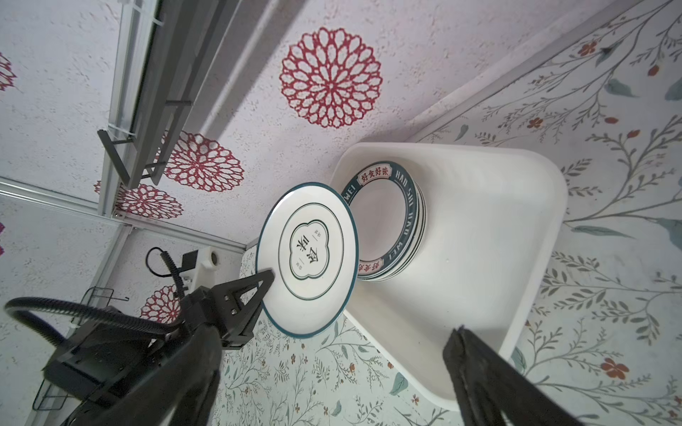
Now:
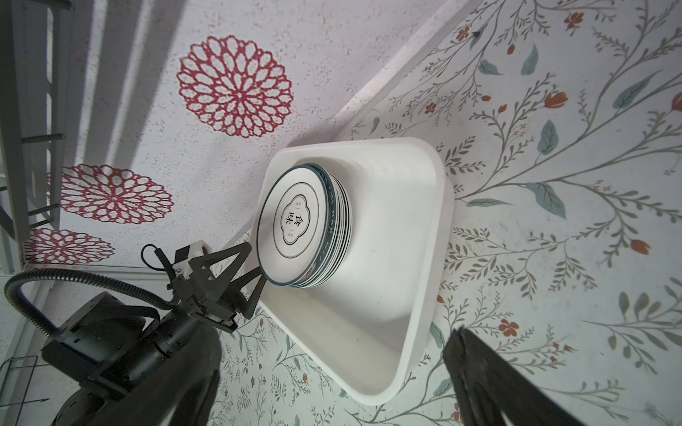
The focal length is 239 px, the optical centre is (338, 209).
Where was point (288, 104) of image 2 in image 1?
[372, 101]
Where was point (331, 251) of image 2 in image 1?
[404, 251]
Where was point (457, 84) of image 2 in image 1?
[574, 101]
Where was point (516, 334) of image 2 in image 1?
[625, 377]
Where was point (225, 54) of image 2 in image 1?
[330, 46]
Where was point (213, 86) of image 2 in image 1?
[310, 75]
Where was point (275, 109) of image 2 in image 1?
[359, 103]
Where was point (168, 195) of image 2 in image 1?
[241, 170]
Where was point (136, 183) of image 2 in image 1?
[218, 155]
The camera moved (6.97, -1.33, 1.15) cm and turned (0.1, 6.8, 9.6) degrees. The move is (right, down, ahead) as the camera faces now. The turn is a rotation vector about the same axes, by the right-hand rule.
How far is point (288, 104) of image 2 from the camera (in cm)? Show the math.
Match in image 1: (372, 101)
Lens distortion: small, but non-square pixels can throw off triangulation
Estimated depth ≈ 42.4 cm
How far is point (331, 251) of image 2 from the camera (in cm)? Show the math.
Match in image 1: (404, 251)
Lens distortion: small
With the camera's turn undone = (404, 251) rotated by (-0.1, -6.8, -9.6) degrees = (380, 241)
Disparity in x = 380 - 331 = 49 px
Pixels from centre = 380 - 338 = 42 px
Depth = (focal length * move right - pixels from centre * move ahead) / disparity = (239 * 6.97 - 42 * 1.15) / 49 = (1665.83 - 48.3) / 49 = 1617.53 / 49 = 33.0 cm
